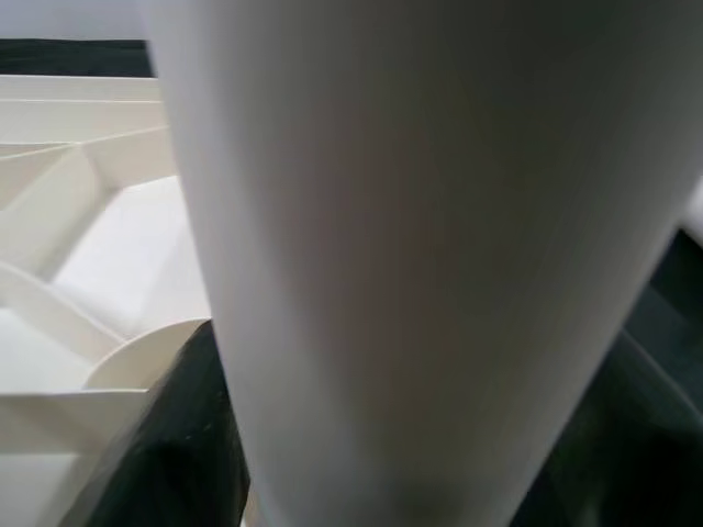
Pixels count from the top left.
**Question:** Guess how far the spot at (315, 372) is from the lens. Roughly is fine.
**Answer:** Depth: 6 cm.

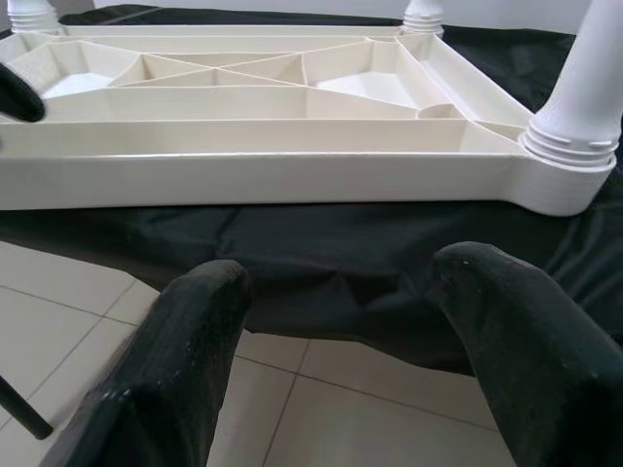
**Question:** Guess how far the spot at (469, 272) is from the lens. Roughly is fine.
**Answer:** Depth: 9 cm.

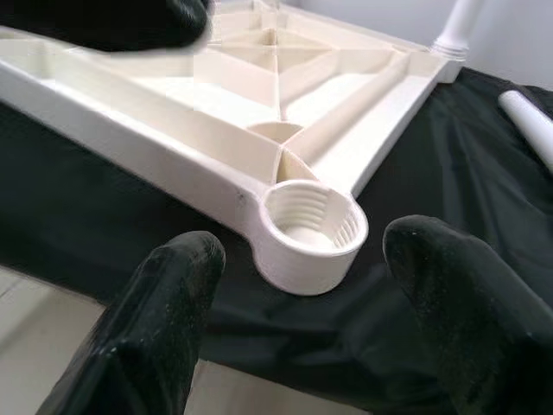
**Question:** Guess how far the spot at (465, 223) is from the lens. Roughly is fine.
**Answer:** Depth: 25 cm.

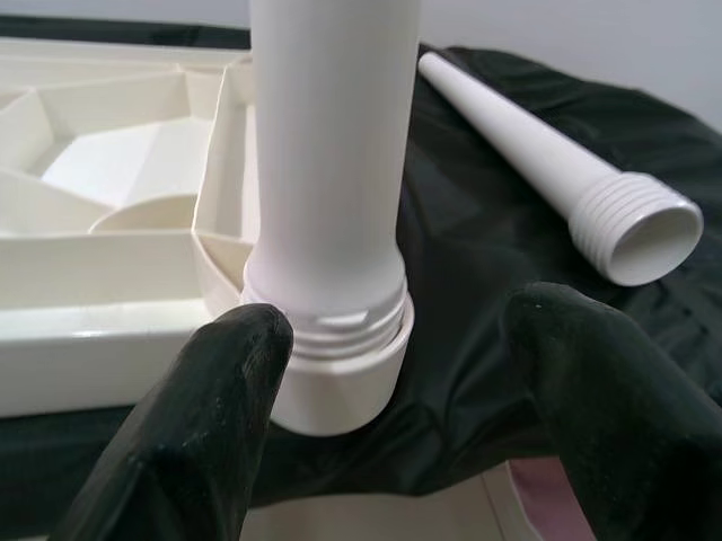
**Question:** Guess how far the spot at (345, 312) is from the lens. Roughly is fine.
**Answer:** Depth: 13 cm.

